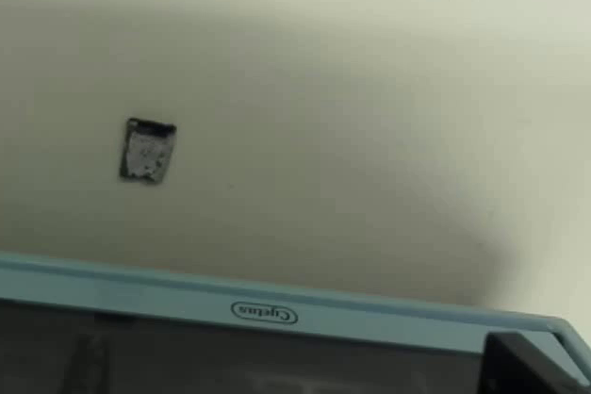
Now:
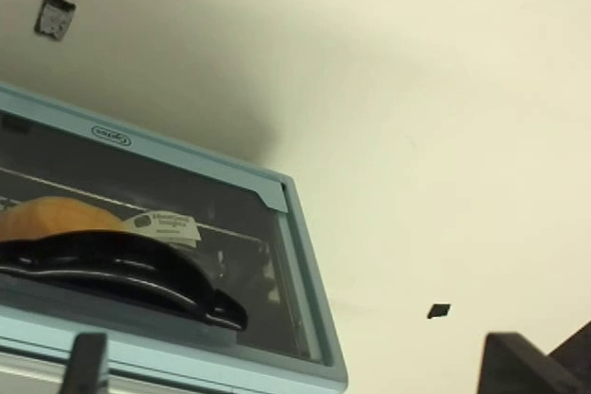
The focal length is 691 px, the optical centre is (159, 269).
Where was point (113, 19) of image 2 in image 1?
[233, 134]
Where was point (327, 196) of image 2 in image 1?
out of view
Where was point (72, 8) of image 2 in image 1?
[170, 131]
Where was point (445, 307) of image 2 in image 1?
out of view
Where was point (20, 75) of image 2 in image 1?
[107, 244]
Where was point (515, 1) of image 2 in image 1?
out of view
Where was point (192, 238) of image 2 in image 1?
out of view
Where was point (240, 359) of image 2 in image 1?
out of view
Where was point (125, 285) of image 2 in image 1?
out of view
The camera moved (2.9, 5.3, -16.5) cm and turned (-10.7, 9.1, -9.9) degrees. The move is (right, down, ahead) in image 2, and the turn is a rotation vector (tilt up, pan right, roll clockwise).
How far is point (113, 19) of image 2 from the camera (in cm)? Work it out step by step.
Same point in image 1: (233, 134)
Lens distortion: small
Corrected for the turn = (233, 134) rotated by (10.7, -9.1, 9.9) degrees = (159, 1)
Disparity in x = 159 - 113 = 46 px
Pixels from centre = 159 - 159 = 0 px
Depth = (focal length * move right - pixels from centre * move ahead) / disparity = (691 * 2.9 - 0 * (-16.5)) / 46 = (2003.9 - 0) / 46 = 2003.9 / 46 = 43.6 cm
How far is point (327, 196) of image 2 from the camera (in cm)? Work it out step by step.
Same point in image 1: out of view, so can't triangulate
Estimated depth ≈ 54.0 cm
